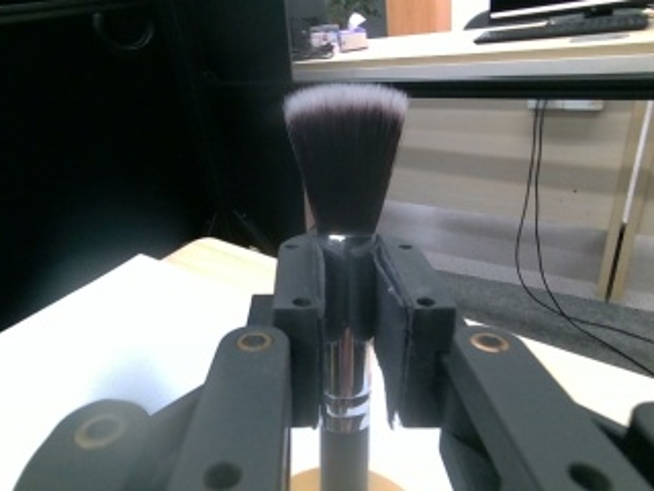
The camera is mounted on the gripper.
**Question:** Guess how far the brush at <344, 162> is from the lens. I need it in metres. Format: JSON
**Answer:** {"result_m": 0.08}

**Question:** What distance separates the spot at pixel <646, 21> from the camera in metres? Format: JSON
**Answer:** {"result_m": 1.22}

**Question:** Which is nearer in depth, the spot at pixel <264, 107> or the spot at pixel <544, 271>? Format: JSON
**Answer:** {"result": "spot at pixel <264, 107>"}

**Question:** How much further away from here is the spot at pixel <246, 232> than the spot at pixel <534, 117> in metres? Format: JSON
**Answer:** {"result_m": 0.31}

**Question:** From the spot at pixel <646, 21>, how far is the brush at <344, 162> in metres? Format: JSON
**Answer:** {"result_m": 1.53}

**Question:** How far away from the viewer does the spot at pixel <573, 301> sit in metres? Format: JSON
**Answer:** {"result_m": 1.47}

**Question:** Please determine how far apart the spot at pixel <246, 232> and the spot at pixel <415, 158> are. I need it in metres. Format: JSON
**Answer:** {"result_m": 0.64}

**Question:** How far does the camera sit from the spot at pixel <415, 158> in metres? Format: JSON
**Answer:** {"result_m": 1.53}

